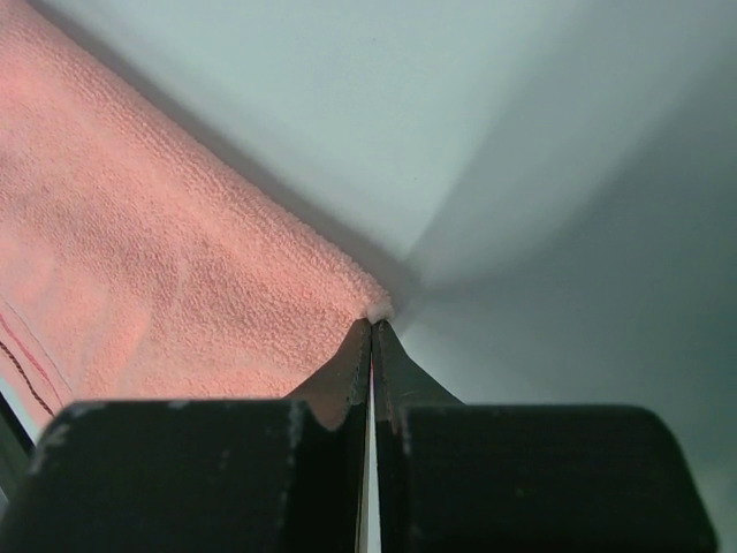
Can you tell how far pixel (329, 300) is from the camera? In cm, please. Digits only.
18.7

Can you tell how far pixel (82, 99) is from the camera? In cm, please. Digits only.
23.6

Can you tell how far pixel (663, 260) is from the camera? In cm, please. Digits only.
13.5

